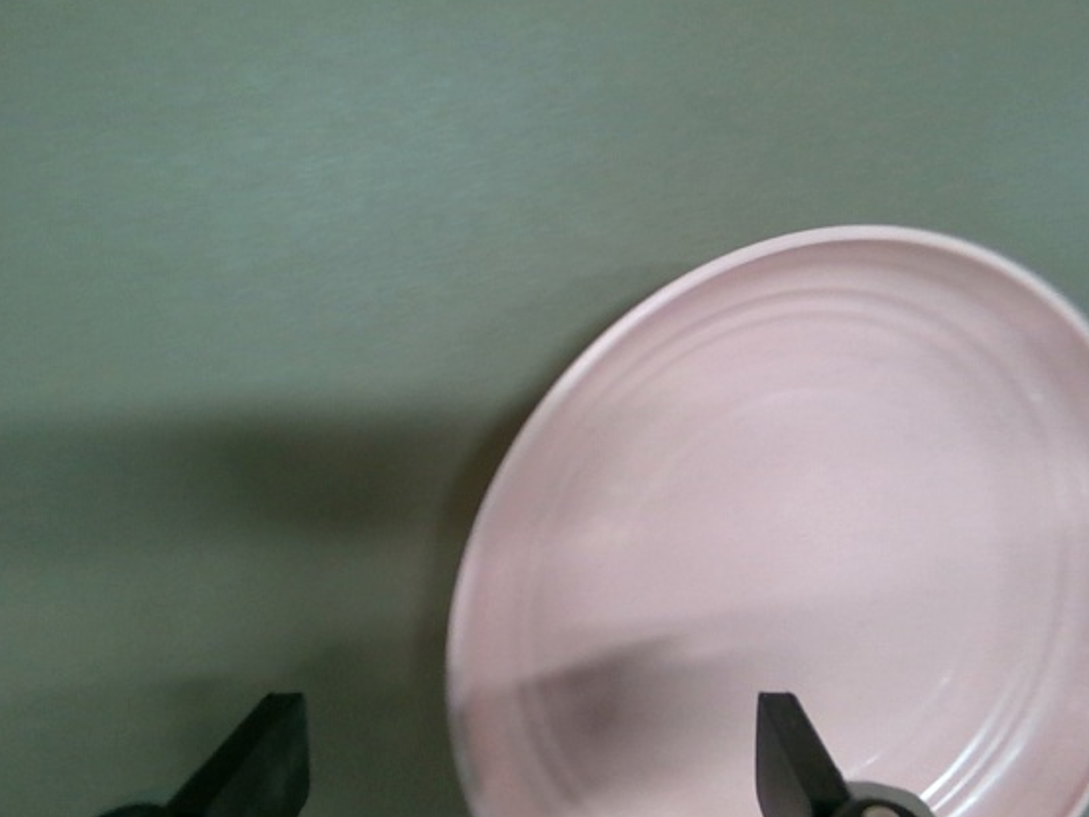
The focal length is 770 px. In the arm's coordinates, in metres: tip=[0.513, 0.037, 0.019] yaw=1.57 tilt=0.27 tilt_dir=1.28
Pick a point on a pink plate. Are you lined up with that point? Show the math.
Pink plate: pixel (847, 473)
Where the gripper would land: (521, 680)
Error right in the image ~ 0.090 m
Error up in the image ~ 0.040 m
Image right, in the arm's axes = (cos(yaw), sin(yaw)) = (cos(1.57), sin(1.57)) = (0.001, 1.000)
Image up, in the arm's axes = (-sin(yaw), cos(yaw)) = (-1.000, 0.001)
Move = error right * image right + error up * image up = 0.090 * (0.001, 1.000) + 0.040 * (-1.000, 0.001) = (-0.040, 0.090) m
New position = tip + move = (0.513, 0.037) + (-0.040, 0.090) = (0.473, 0.127) m
Length of the move = sqrt((-0.040)**2 + 0.090**2) = 0.098 m
Lined up (within 0.02 m)? 0.098 >= 0.02, so no
